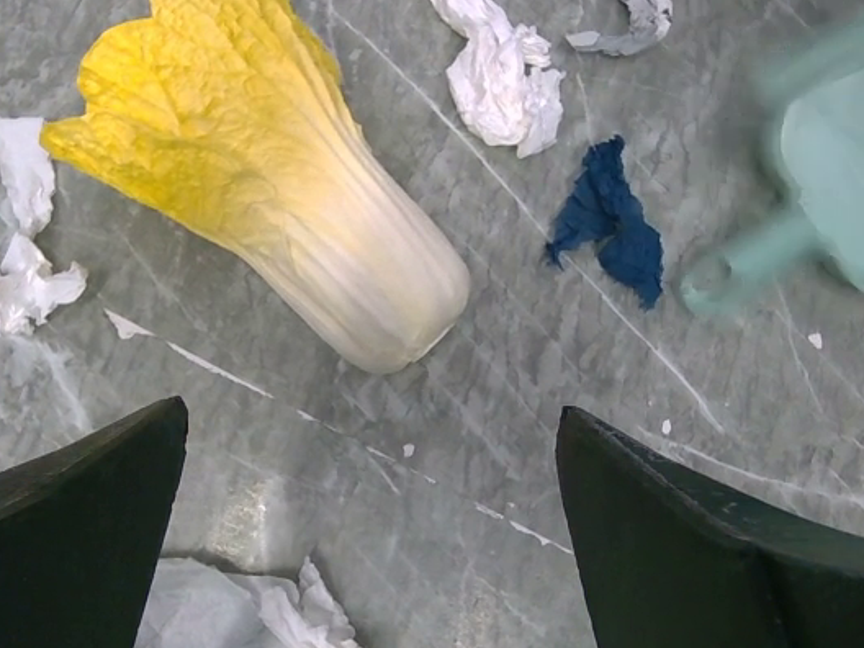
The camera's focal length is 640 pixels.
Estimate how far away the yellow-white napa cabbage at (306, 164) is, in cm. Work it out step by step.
Real size ≈ 17.6 cm
Edge pixels: (111, 29), (467, 275)
Size in pixels = sqrt((467 - 111)^2 + (275 - 29)^2) = 433 px
Distance from the camera = focal length * real size / size in pixels = 640 * 17.6 / 433 = 26.0 cm
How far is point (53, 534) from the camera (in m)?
0.092
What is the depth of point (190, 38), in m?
0.252
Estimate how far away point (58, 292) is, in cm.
32.0
